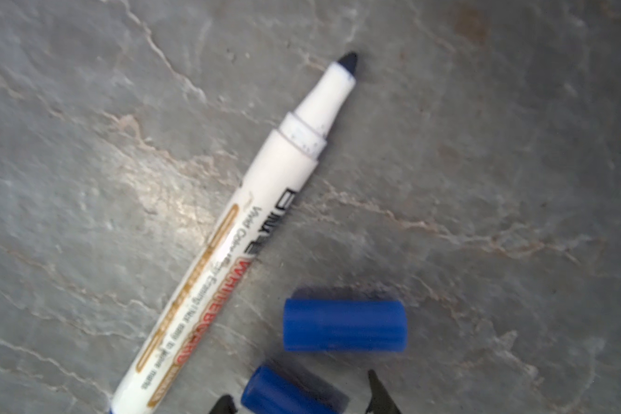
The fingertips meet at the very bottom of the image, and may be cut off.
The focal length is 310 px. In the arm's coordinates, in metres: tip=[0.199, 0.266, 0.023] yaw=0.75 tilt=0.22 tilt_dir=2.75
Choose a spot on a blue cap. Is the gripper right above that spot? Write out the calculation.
Blue cap: pixel (275, 400)
Spot straight below the gripper: (301, 404)
Gap right in the image ≈ -0.009 m
Gap up in the image ≈ 0.001 m
Image right, in the arm's axes = (cos(yaw), sin(yaw)) = (cos(0.75), sin(0.75)) = (0.732, 0.682)
Image up, in the arm's axes = (-sin(yaw), cos(yaw)) = (-0.682, 0.732)
Move = gap right × image right + gap up × image up = -0.009 × (0.732, 0.682) + 0.001 × (-0.682, 0.732) = (-0.007, -0.005) m
Target = tip + move = (0.199, 0.266) + (-0.007, -0.005) = (0.192, 0.261) m
Distance to move = √((-0.007)² + (-0.005)²) = 0.009 m
Lined up (within 0.02 m)? 0.009 < 0.02, so yes
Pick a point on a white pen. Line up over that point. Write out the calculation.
White pen: pixel (281, 169)
Spot straight below the gripper: (301, 404)
Gap right in the image ≈ -0.004 m
Gap up in the image ≈ 0.067 m
Image right, in the arm's axes = (cos(yaw), sin(yaw)) = (cos(0.75), sin(0.75)) = (0.732, 0.682)
Image up, in the arm's axes = (-sin(yaw), cos(yaw)) = (-0.682, 0.732)
Move = gap right × image right + gap up × image up = -0.004 × (0.732, 0.682) + 0.067 × (-0.682, 0.732) = (-0.049, 0.046) m
Target = tip + move = (0.199, 0.266) + (-0.049, 0.046) = (0.150, 0.312) m
Distance to move = √((-0.049)² + 0.046²) = 0.067 m
Lined up to begin with (within 0.02 m)? 0.067 ≥ 0.02, so no
